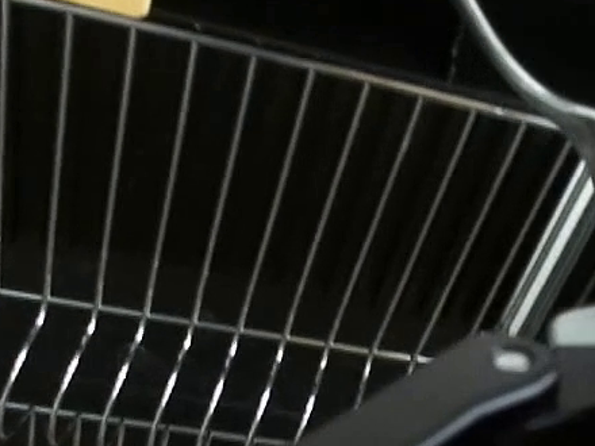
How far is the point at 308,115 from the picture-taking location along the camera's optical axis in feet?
1.508

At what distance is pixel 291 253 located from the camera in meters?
0.520

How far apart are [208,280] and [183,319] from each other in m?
0.030

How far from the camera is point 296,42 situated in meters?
0.316

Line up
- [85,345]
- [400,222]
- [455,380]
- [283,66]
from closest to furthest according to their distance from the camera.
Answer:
[455,380] → [283,66] → [400,222] → [85,345]

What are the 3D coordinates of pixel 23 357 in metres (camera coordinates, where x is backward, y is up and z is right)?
(-0.576, -0.072, -0.145)

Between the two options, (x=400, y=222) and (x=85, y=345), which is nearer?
(x=400, y=222)

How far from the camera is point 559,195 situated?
1.588ft

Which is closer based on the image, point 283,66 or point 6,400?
point 283,66

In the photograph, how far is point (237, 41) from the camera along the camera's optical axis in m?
0.339

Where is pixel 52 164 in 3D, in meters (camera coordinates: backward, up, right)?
(-0.491, 0.028, -0.112)

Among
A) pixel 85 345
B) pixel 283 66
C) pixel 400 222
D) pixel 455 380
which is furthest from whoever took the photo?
pixel 85 345

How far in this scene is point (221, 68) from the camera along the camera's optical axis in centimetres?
44.6

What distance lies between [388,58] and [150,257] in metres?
0.242

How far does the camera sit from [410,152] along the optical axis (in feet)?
1.544

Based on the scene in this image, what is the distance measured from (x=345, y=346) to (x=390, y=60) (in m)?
0.269

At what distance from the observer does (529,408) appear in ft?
0.374

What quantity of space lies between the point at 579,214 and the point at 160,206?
208mm

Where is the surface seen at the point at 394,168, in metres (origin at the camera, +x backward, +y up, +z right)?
(-0.476, 0.026, 0.047)

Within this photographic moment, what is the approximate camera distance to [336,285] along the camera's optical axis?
53.5 cm

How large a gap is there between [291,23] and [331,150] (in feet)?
0.514

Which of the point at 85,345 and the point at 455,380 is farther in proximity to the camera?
the point at 85,345

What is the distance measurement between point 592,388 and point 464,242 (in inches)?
15.50
